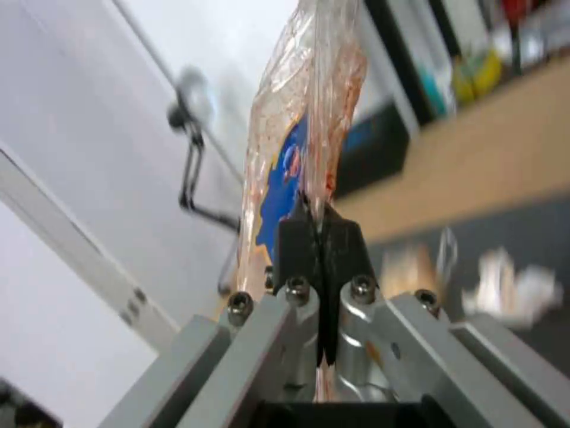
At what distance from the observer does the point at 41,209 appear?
35.93 inches

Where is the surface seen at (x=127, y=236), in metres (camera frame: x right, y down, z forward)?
(-0.569, 0.063, 1.041)

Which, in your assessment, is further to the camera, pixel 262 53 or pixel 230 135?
pixel 230 135

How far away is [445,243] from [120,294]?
3.348 feet

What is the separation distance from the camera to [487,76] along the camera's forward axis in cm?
90.5

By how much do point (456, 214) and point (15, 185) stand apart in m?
1.186

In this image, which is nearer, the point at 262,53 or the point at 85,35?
the point at 262,53

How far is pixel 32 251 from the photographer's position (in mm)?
894

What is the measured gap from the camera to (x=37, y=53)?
35.90 inches

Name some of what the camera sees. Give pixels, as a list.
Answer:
- tray (303, 148)

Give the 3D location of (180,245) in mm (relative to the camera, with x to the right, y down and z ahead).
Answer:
(-415, 95, 1144)

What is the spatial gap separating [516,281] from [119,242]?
1.104m

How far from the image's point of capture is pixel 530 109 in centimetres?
48.8

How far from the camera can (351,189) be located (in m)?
0.742

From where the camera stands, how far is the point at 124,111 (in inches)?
40.54

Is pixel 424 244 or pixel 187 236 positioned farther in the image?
pixel 187 236

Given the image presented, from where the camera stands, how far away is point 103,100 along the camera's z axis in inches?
39.44

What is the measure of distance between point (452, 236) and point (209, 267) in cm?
95.6
